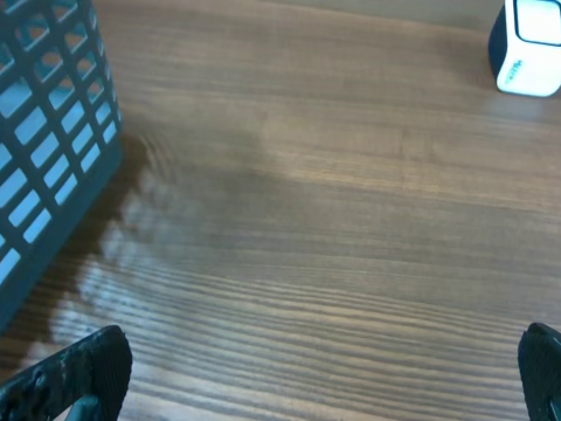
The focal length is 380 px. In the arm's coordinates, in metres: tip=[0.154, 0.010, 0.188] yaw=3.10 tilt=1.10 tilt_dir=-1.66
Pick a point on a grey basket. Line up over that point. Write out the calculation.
Grey basket: at (36, 115)
Where the gripper would land: below the picture
Error right in the picture ≈ -0.185 m
Error up in the picture ≈ 0.166 m
Picture right, in the arm's axes = (cos(yaw), sin(yaw)) = (cos(3.10), sin(3.10)) = (-0.999, 0.042)
Picture up, in the arm's axes = (-sin(yaw), cos(yaw)) = (-0.042, -0.999)
Move = error right × picture right + error up × picture up = -0.185 × (-0.999, 0.042) + 0.166 × (-0.042, -0.999) = (0.178, -0.174) m
Goal = tip + move = (0.154, 0.010) + (0.178, -0.174) = (0.332, -0.164) m
Length of the move = √(0.178² + (-0.174)²) = 0.249 m
Lined up before moving (within 0.02 m)? 0.249 ≥ 0.02, so no
